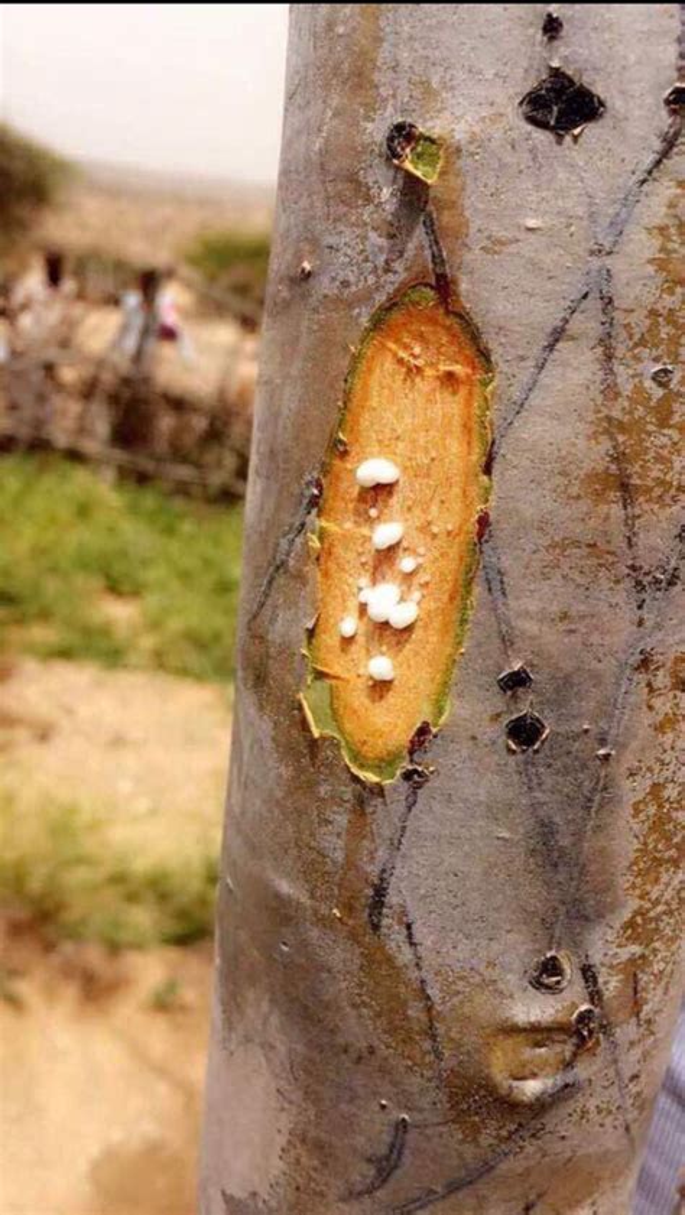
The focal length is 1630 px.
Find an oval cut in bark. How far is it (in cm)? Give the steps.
Position in the image: (437, 520)
Endpoints: (367, 776), (432, 291)
Apparent size = √((432 - 367)² + (776 - 291)²) = 489 px
Physical size ≈ 12.0 cm
Distance from the camera = focal length × physical size / apparent size = 1630 × 12.0 / 489 = 40.0 cm
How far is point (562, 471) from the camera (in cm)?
38.5
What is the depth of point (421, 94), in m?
0.373
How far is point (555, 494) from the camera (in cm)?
38.7
